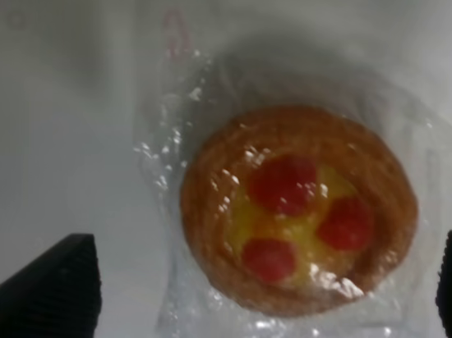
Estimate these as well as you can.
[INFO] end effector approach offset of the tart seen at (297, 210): 24 mm
